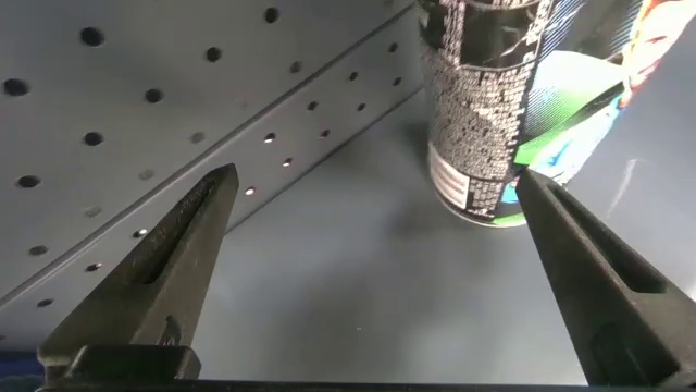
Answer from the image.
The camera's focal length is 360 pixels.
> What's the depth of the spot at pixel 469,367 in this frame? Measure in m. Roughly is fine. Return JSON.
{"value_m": 0.16}
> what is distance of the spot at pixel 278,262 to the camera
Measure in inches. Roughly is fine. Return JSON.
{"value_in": 7}
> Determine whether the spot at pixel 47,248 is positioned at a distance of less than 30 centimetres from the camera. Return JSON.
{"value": true}
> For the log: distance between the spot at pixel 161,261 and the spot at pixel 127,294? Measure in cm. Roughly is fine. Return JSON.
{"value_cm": 1}
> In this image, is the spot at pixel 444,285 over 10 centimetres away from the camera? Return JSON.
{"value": true}
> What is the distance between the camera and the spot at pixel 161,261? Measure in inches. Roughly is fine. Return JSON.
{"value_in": 3}
